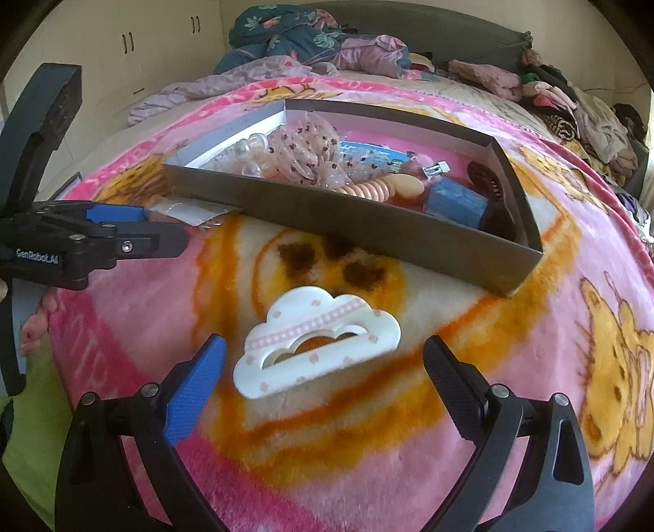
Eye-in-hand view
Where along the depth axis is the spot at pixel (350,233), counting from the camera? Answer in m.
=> around 0.152 m
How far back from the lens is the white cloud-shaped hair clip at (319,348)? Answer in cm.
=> around 10.4 cm
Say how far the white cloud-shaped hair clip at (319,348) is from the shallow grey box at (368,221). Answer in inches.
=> around 2.9 in
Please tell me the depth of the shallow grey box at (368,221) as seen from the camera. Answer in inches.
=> around 5.4 in
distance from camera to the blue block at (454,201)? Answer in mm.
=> around 150 mm
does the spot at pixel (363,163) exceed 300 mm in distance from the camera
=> no
